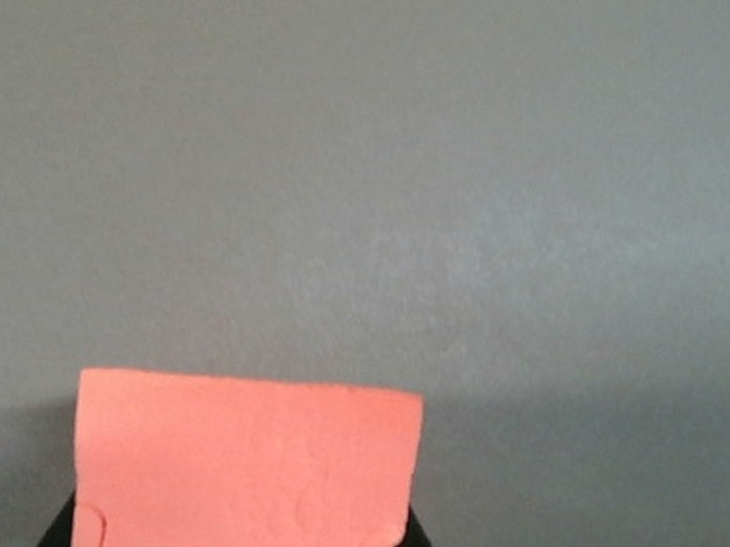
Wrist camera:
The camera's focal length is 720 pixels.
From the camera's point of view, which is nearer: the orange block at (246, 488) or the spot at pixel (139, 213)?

orange block at (246, 488)

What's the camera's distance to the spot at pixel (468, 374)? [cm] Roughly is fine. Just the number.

19

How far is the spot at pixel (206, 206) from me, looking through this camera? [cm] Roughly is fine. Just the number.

18

